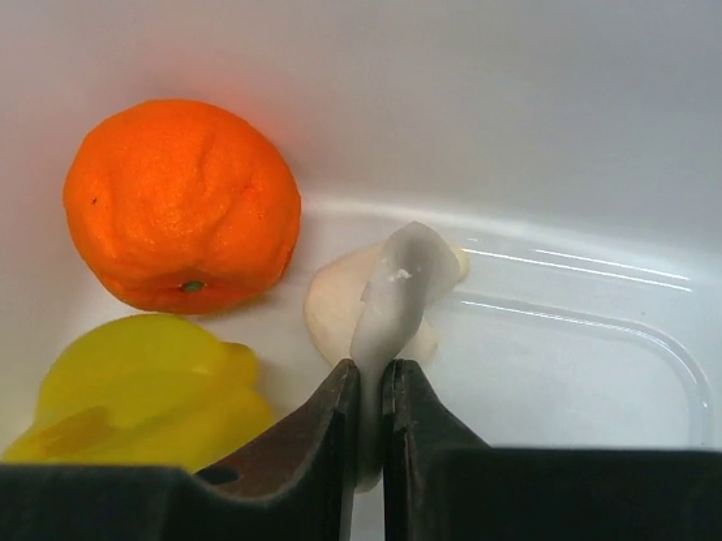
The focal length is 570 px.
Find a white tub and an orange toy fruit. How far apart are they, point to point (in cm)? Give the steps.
White tub: at (674, 149), depth ≈ 16.7 cm
Orange toy fruit: at (179, 192), depth ≈ 16.6 cm
Offset across the image ≈ 14.8 cm
Depth offset = 16.7 - 16.6 = 0.1 cm
Straight-line distance = √(offset across the image² + depth offset²) = √(14.8² + 0.1²) = 14.8 cm
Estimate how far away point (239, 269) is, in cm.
17.8
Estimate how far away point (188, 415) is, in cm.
15.5
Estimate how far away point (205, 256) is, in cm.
17.2
